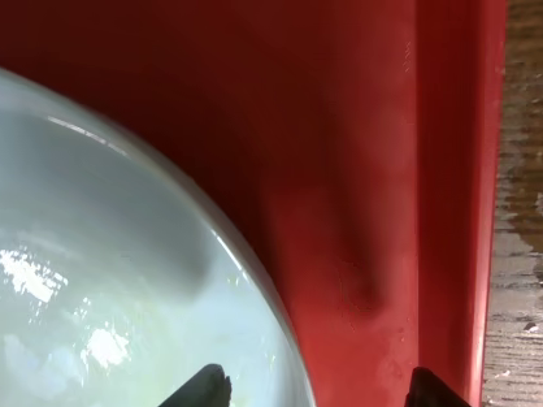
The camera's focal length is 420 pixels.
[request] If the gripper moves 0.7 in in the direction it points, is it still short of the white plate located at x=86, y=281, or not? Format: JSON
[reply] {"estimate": true}
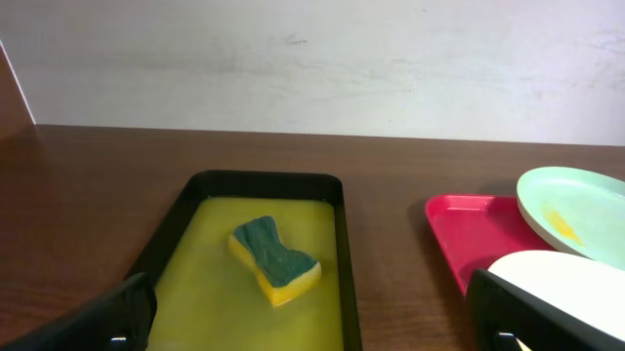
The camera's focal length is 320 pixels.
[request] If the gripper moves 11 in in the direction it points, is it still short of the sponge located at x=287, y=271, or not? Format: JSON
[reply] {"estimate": false}
